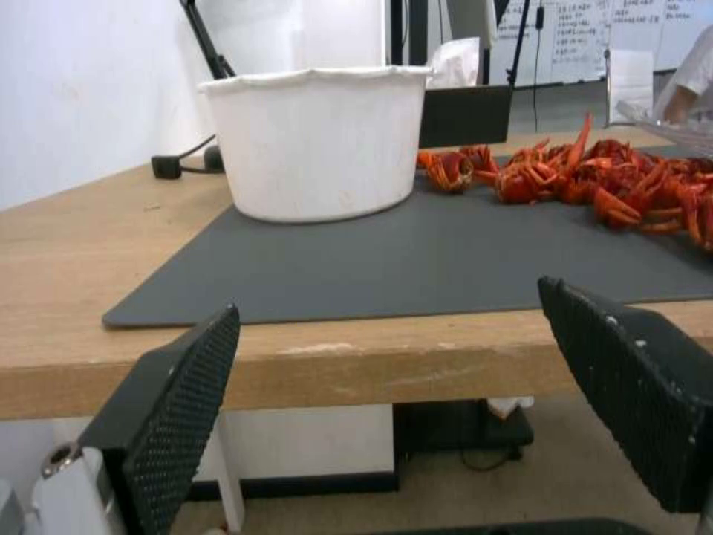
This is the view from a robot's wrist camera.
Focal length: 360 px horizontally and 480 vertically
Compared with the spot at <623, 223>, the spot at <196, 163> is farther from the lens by 45.2 cm.
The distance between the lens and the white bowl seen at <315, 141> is 27.7 cm.
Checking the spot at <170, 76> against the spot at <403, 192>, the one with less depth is the spot at <403, 192>.
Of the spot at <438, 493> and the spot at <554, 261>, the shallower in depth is the spot at <554, 261>.
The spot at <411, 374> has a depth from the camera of 15.4 cm.
